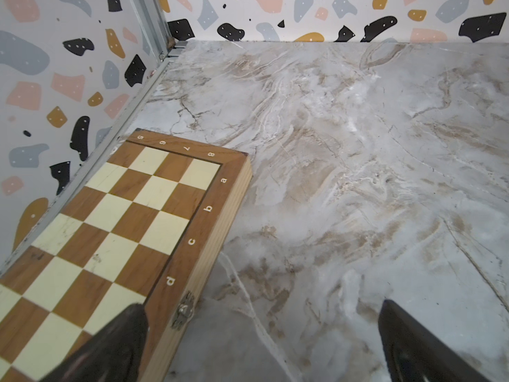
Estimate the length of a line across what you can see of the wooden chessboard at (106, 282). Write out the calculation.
Actual size ≈ 12.7 cm
Opposite edges: (46, 227), (176, 346)
Apparent size = √((176 - 46)² + (346 - 227)²) = 176 px
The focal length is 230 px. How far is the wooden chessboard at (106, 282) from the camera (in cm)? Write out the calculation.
Distance = focal length · actual size / apparent size = 230 · 12.7 / 176 = 16.6 cm
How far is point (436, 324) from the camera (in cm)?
14.9
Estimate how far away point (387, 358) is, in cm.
8.6
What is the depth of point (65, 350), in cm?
12.8
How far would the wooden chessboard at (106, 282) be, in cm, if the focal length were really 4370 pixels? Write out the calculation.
Distance = focal length · actual size / apparent size = 4370 · 12.7 / 176 = 315.3 cm
